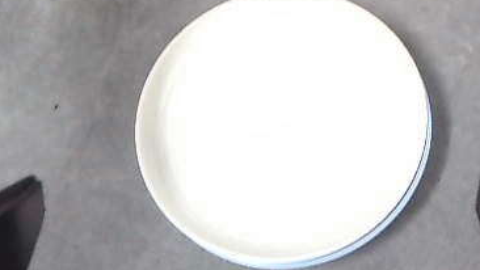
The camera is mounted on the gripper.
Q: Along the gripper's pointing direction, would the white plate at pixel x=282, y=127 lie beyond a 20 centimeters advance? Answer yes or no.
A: yes
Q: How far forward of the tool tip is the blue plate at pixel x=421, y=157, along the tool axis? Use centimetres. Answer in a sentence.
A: The blue plate at pixel x=421, y=157 lies ahead of the gripper tips, along the gripper axis, by 22.9 centimeters.
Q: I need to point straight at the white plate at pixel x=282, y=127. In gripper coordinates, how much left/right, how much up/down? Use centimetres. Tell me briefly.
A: Move 1.7 centimeters to the right and 13.7 centimeters down.
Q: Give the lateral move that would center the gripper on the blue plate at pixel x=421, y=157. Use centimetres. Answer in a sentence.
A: Lining my fingers up with the blue plate at pixel x=421, y=157 takes a sideways move of 10.5 centimeters to the right.
